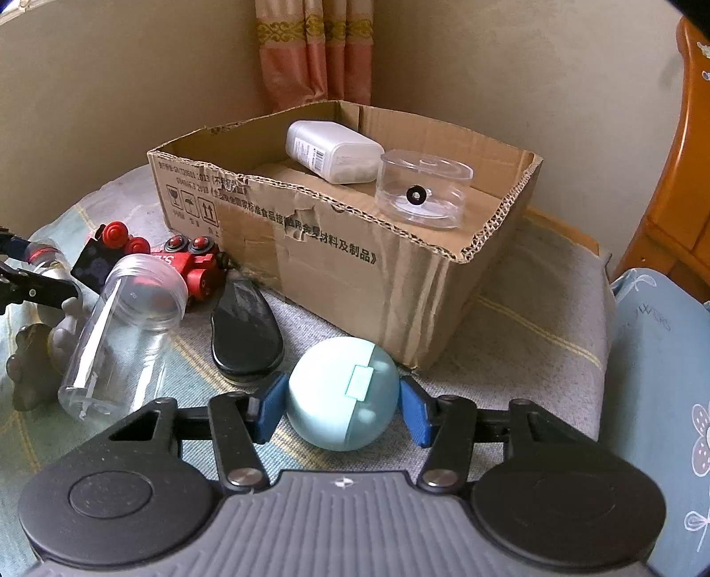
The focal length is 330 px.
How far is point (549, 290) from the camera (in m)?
0.226
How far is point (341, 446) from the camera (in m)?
0.119
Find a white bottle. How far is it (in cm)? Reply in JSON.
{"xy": [333, 151], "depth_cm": 26.8}
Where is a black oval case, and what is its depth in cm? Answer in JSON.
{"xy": [246, 333], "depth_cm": 17.5}
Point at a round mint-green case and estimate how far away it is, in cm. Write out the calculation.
Pixel: (341, 393)
Endpoints: (288, 390), (398, 398)
Apparent size = sqrt((398 - 288)^2 + (398 - 390)^2) = 110 px
Actual size: about 4.4 cm
Distance from the camera = focal length * actual size / apparent size = 330 * 4.4 / 110 = 13.2 cm
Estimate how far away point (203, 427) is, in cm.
8.9
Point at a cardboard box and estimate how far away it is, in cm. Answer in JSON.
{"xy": [355, 253], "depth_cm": 14.2}
